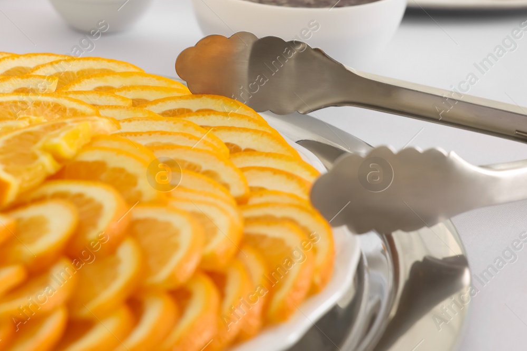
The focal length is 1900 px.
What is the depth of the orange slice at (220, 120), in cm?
97.3
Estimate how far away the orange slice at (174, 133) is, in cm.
94.9
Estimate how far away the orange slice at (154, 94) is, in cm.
99.4
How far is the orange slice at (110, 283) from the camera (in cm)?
87.1
